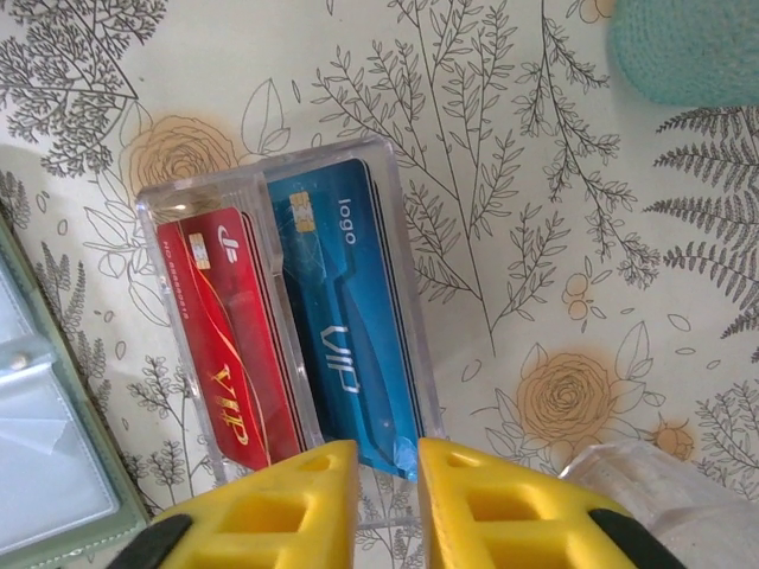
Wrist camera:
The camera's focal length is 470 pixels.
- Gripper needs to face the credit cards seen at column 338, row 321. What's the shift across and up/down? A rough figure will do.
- 13 millimetres to the left and 7 millimetres up
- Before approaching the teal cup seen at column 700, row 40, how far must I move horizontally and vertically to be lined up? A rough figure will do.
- 86 millimetres to the right and 79 millimetres up
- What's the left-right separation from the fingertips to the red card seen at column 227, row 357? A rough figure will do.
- 49 millimetres to the left
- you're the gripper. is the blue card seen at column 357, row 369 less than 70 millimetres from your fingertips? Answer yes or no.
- yes
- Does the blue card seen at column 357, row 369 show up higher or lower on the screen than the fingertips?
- higher
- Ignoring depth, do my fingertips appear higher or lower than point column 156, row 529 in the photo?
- higher
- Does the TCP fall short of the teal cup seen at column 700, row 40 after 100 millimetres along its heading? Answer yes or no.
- no
